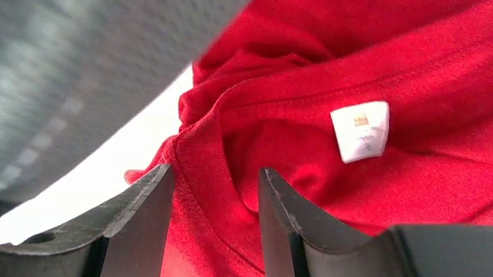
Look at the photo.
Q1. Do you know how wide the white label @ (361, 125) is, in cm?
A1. 2.3 centimeters

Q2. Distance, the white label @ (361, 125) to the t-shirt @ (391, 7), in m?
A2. 0.062 meters

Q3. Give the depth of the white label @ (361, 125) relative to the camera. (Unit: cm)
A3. 16.0 centimeters

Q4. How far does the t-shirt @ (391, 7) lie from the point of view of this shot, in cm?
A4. 17.2 centimeters

